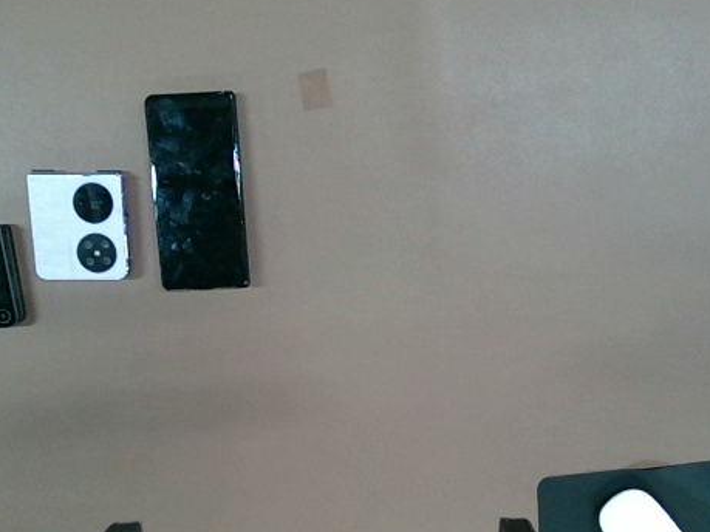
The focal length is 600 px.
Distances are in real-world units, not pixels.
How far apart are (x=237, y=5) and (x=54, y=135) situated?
179 millimetres

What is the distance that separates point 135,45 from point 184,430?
320 millimetres

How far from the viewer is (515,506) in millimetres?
538

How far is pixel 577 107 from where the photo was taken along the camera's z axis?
494 millimetres

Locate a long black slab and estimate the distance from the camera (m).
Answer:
[195, 189], 0.490 m

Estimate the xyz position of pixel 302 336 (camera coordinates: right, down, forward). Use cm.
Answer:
(-4.5, 6.1, 51.3)

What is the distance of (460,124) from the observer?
49.3 cm

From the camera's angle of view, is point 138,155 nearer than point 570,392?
Yes

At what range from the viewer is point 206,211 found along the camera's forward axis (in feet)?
1.61

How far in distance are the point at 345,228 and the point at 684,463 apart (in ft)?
1.25

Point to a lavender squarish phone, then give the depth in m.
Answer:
(79, 226), 0.484 m

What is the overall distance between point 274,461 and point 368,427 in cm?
9.0

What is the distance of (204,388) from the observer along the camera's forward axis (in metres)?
0.52

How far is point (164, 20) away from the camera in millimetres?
478

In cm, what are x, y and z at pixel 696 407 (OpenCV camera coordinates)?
(31.1, 12.9, 53.0)

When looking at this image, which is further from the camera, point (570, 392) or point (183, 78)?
point (570, 392)

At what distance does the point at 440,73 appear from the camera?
1.600 feet

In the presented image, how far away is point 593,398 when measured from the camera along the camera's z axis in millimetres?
526
